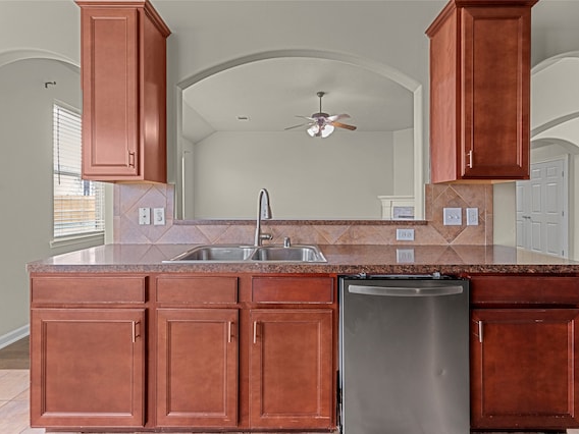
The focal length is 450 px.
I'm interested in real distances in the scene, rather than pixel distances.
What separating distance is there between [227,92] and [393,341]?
15.7ft

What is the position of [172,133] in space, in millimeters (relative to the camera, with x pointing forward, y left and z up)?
(2937, 760, 541)

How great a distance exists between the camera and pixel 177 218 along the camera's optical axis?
2990 millimetres

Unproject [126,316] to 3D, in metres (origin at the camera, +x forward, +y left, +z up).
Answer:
(2.12, 0.76, -0.47)

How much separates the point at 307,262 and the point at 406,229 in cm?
105

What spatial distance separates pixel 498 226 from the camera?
2.92 meters

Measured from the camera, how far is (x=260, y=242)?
2779mm

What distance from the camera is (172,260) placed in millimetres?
2192

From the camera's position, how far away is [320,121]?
6048 millimetres

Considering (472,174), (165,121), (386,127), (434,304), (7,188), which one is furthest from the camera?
(386,127)

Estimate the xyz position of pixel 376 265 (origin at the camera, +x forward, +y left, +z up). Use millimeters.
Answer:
(2085, -405, -225)

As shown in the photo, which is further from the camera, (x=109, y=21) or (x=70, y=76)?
(x=70, y=76)

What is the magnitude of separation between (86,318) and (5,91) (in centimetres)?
255

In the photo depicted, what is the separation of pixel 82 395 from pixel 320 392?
1121 millimetres

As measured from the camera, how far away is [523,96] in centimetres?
238

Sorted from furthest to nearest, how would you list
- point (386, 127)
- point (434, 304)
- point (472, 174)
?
1. point (386, 127)
2. point (472, 174)
3. point (434, 304)

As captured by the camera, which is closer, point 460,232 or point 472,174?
point 472,174

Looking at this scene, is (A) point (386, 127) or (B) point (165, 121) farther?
(A) point (386, 127)

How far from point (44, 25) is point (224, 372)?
247 centimetres

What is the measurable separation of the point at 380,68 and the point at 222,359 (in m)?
2.07

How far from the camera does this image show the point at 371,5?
9.54ft

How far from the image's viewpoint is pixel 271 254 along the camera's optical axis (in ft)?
9.17

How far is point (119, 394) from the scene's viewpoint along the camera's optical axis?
2125mm
